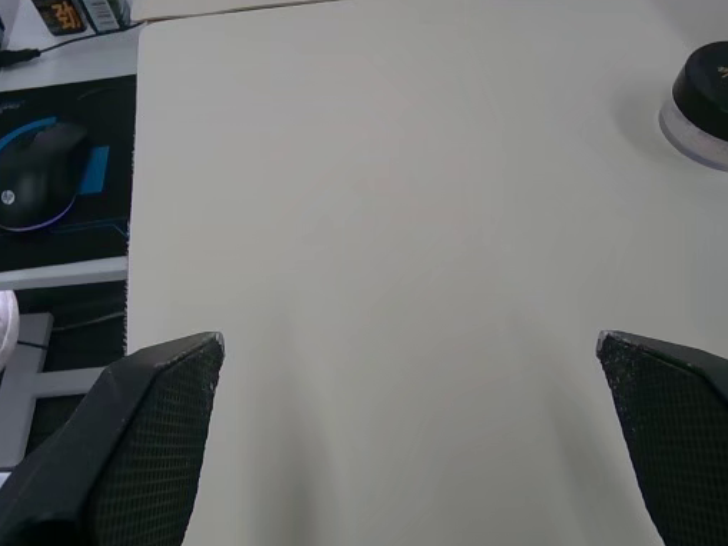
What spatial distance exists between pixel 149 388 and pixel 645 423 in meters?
0.074

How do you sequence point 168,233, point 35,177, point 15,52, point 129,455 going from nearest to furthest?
point 129,455 → point 168,233 → point 35,177 → point 15,52

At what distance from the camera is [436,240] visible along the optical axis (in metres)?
0.217

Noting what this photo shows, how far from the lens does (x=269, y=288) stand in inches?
8.24

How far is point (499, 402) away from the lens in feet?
0.572

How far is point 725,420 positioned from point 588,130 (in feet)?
0.672

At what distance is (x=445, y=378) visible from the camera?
0.598 ft

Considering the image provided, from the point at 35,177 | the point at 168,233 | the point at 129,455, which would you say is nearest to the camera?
the point at 129,455

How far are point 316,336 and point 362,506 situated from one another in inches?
2.34

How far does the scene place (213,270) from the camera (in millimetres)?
216

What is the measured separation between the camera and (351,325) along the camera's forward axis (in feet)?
0.647

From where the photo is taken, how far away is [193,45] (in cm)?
30.8

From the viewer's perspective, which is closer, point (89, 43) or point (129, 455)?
point (129, 455)

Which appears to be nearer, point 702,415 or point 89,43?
point 702,415

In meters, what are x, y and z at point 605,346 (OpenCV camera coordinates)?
(0.043, 0.013, 0.101)

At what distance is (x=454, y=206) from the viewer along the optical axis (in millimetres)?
227

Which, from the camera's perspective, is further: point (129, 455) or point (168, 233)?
point (168, 233)

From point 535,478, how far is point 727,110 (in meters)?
0.165

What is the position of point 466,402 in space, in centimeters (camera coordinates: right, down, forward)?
(3.2, 4.0, 17.6)

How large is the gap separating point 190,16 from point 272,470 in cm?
27.0

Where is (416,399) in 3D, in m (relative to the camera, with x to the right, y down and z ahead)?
(0.016, 0.040, 0.179)

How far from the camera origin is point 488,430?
169 mm

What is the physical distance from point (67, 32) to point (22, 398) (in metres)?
0.584
